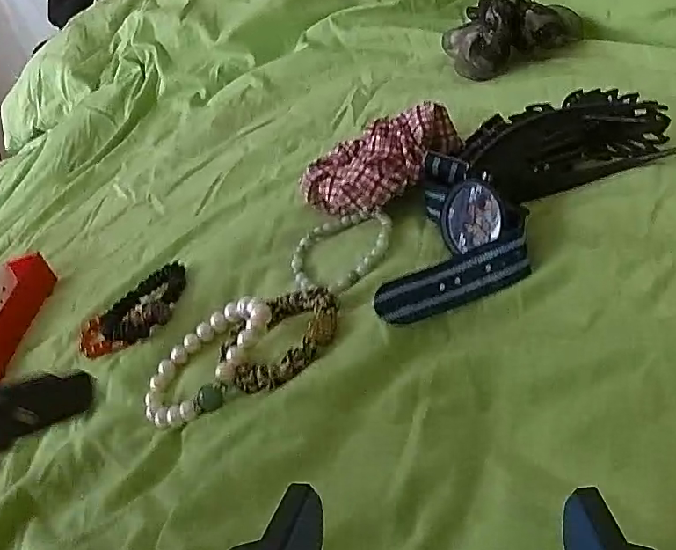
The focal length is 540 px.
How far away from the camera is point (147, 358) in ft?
0.884

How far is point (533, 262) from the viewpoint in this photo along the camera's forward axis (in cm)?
21.7

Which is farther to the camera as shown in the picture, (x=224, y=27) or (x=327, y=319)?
(x=224, y=27)

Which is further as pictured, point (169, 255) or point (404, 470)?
point (169, 255)

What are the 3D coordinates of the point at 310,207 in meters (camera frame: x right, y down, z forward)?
(-0.017, -0.040, 0.317)

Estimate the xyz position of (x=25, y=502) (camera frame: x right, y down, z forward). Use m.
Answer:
(-0.162, 0.103, 0.221)

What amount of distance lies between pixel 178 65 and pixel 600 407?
60.1 cm

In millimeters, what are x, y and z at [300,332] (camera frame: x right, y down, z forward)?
(-17, 25, 242)

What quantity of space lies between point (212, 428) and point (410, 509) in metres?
0.098

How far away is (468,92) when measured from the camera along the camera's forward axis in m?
0.367

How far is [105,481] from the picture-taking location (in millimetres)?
219

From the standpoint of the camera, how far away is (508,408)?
0.170m

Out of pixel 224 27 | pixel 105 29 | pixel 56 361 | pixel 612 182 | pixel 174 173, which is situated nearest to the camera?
pixel 612 182

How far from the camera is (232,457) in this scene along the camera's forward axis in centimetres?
19.7

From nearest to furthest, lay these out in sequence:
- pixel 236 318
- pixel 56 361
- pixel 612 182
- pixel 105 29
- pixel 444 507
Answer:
pixel 444 507 < pixel 612 182 < pixel 236 318 < pixel 56 361 < pixel 105 29

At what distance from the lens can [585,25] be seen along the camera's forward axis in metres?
0.380

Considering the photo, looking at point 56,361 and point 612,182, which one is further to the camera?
point 56,361

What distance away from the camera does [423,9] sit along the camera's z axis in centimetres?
47.0

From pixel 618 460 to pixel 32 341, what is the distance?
37.4cm

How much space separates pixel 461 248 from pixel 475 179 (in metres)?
0.033

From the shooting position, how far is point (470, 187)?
24.2cm

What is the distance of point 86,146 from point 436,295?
563 millimetres

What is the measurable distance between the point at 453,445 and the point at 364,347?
62 mm
